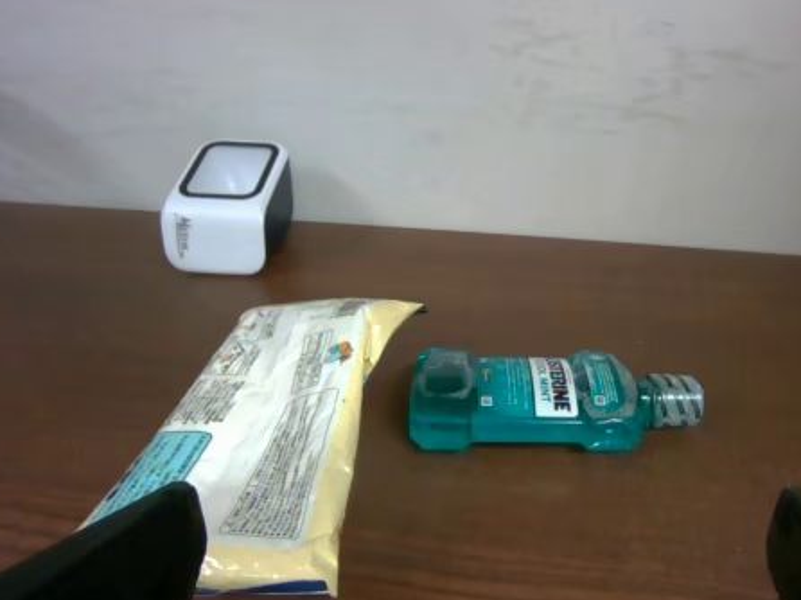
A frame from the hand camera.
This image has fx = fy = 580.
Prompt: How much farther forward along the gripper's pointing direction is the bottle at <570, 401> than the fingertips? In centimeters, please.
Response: 20.8 cm in the pointing direction.

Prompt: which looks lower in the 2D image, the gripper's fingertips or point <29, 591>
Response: Point <29, 591> is lower in the 2D image.

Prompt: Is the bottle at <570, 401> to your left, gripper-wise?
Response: no

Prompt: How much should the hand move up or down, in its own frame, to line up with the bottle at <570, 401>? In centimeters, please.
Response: Go 11.9 cm down.

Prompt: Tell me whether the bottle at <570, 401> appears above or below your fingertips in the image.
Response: In the image, the bottle at <570, 401> is above the fingertips.

